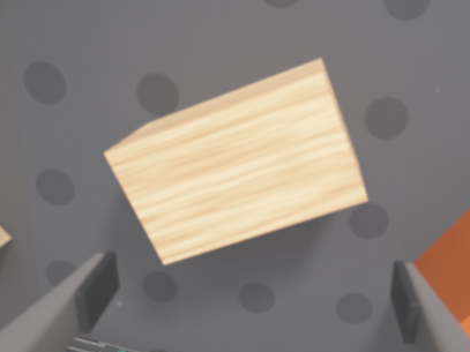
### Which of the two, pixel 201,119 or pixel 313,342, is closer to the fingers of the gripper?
Pixel 201,119

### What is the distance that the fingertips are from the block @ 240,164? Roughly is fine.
4 centimeters

